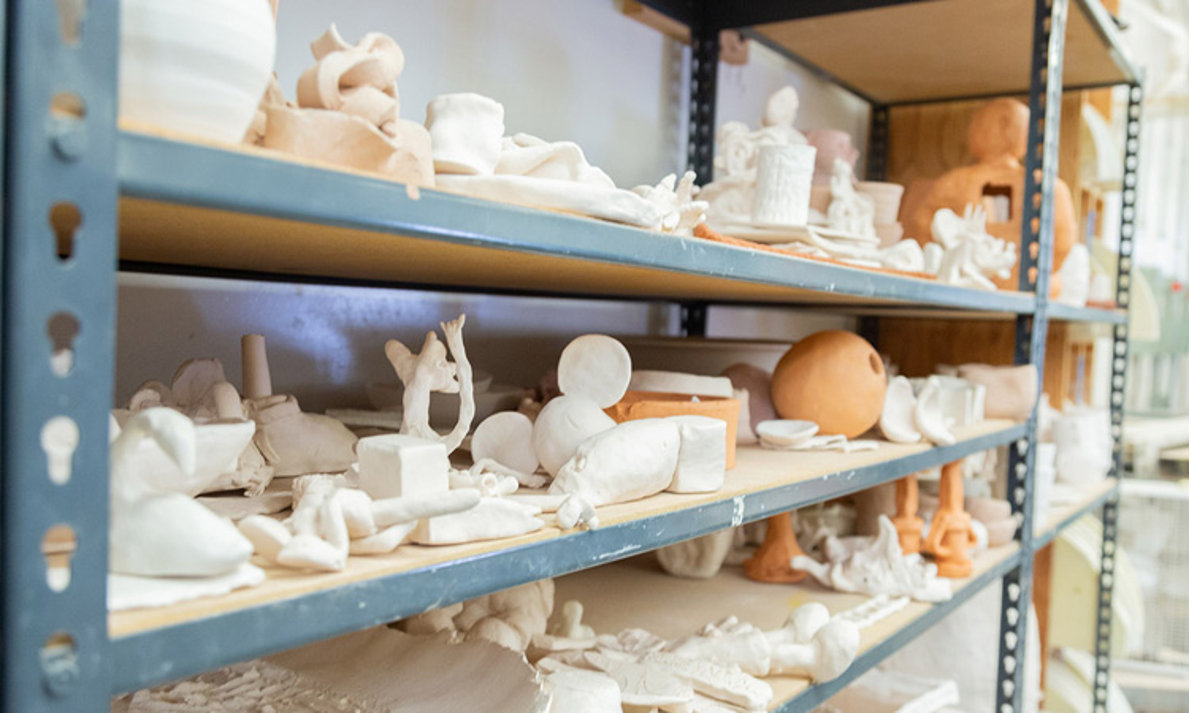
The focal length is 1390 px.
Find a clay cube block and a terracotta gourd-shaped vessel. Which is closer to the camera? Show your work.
Clay cube block: at (403, 466), depth ≈ 98.1 cm
Terracotta gourd-shaped vessel: at (831, 384), depth ≈ 158.2 cm
Depths: 98.1 < 158.2
Closer to the camera: clay cube block
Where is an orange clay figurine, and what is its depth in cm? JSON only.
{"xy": [951, 528], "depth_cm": 177.7}
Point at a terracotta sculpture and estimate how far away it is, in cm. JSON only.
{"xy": [996, 184], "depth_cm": 202.1}
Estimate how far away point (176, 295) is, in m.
1.321
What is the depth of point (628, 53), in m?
1.862
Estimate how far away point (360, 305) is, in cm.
149.2
